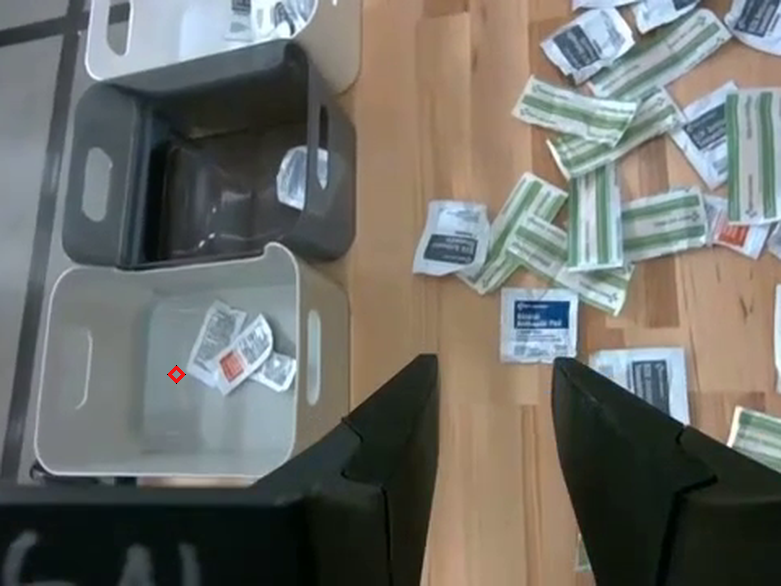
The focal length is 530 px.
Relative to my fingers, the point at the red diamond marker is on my left.
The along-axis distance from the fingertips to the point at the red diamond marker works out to 10.5 inches.
